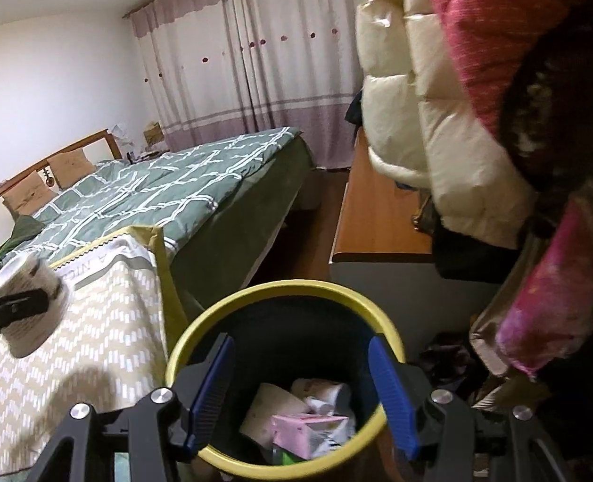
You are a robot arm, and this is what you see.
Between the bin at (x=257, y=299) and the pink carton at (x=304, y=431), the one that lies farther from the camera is the bin.
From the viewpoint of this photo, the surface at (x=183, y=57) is 265.1 cm away.
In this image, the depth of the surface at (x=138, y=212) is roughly 110.6 cm.
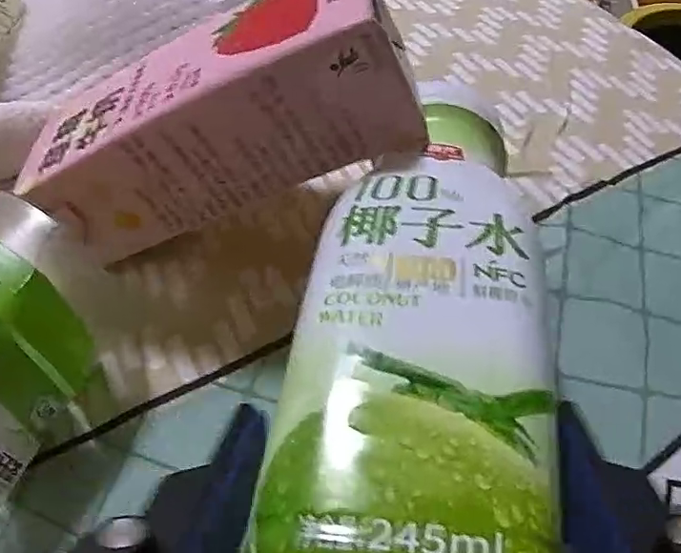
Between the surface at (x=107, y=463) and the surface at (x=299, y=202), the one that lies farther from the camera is the surface at (x=299, y=202).
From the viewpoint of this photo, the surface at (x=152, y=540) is 7.6 cm away.
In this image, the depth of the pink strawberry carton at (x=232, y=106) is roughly 14.0 cm.
